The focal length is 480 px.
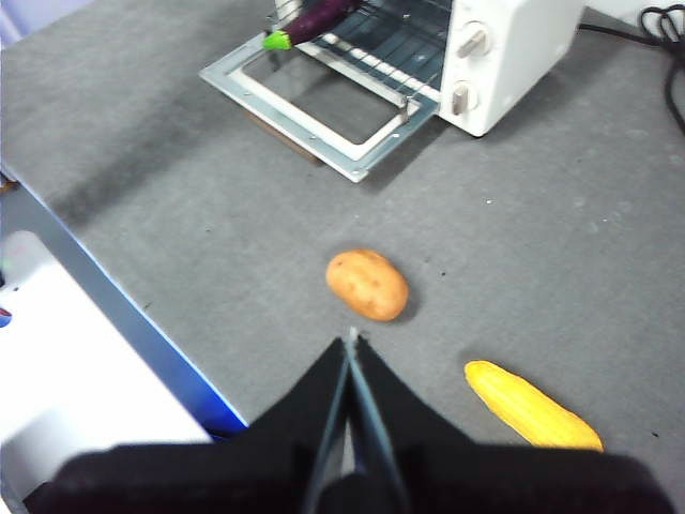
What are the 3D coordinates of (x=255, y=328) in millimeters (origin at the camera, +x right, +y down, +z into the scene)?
(-102, 78, 515)

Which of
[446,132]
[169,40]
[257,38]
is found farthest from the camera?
[169,40]

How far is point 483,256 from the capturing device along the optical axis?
54.7cm

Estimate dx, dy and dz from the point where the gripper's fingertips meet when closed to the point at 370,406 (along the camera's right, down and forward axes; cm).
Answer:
(0.3, -0.1, -3.2)

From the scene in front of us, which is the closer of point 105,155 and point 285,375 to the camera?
point 285,375

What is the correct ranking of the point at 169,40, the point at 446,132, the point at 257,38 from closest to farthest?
the point at 446,132, the point at 257,38, the point at 169,40

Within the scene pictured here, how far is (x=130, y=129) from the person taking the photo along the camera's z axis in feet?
2.191

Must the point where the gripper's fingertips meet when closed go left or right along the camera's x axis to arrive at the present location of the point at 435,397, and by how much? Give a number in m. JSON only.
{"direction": "right", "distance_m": 0.081}

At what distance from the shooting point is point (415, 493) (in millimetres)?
64

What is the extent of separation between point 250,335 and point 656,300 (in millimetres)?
429

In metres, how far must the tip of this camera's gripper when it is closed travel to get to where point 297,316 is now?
0.402

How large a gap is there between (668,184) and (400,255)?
337 mm

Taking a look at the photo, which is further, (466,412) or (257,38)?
(257,38)

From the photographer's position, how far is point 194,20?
2.563ft

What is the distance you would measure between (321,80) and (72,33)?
427 mm

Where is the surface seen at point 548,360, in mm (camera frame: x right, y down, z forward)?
(197, 105, 484)

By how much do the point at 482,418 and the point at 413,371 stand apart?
0.077 metres

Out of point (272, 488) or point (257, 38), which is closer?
point (272, 488)

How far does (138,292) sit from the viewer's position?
541mm

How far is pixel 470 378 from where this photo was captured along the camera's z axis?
0.454 metres

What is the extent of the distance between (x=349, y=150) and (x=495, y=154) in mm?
190

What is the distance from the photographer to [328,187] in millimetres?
604

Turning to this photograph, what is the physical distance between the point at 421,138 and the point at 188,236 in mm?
320

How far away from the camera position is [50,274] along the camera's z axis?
22.05 inches

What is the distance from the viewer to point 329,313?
1.706 ft

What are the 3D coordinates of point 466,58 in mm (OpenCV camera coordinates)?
(124, -213, 524)

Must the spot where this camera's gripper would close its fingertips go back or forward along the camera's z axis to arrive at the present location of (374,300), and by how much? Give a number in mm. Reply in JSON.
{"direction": "forward", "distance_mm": 350}
